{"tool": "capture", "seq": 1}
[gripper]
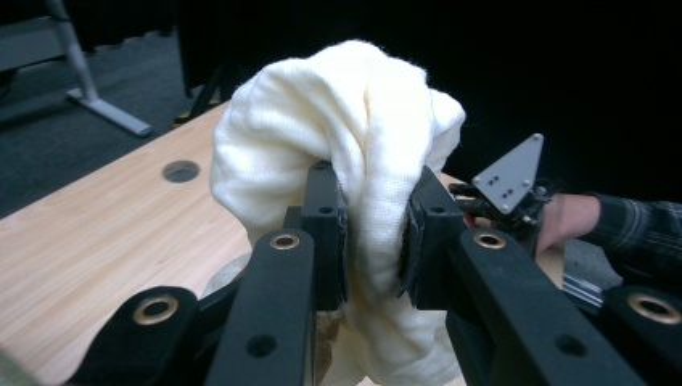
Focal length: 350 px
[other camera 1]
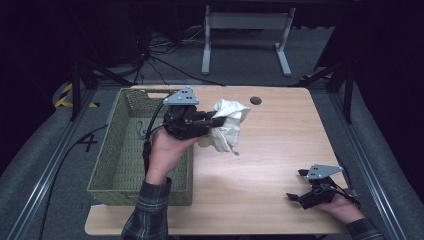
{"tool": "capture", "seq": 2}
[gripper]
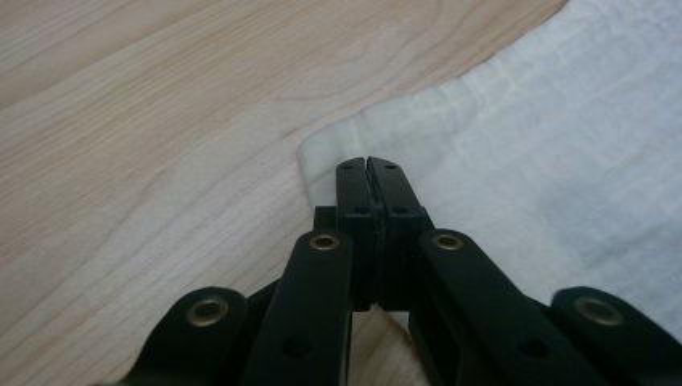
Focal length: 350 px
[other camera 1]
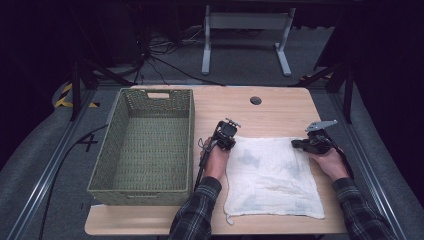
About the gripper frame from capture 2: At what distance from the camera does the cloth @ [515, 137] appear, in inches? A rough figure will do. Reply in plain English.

The range from the camera to the cloth @ [515, 137] is 5in.

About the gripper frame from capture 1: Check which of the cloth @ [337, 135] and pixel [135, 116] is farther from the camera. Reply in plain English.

Checking the cloth @ [337, 135] against pixel [135, 116], the farther from the camera turns out to be pixel [135, 116].

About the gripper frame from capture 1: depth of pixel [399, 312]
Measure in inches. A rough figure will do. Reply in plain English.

Pixel [399, 312] has a depth from the camera of 4in.

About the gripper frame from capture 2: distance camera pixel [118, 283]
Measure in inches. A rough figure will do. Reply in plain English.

Looking through the camera, pixel [118, 283] is about 4in away.

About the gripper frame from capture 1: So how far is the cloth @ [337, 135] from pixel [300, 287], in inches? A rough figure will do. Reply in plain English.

The straight-line distance between the cloth @ [337, 135] and pixel [300, 287] is 2in.

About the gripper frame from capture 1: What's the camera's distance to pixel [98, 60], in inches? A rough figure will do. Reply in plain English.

From the lens, pixel [98, 60] is about 79in away.

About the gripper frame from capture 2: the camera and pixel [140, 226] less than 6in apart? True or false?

true

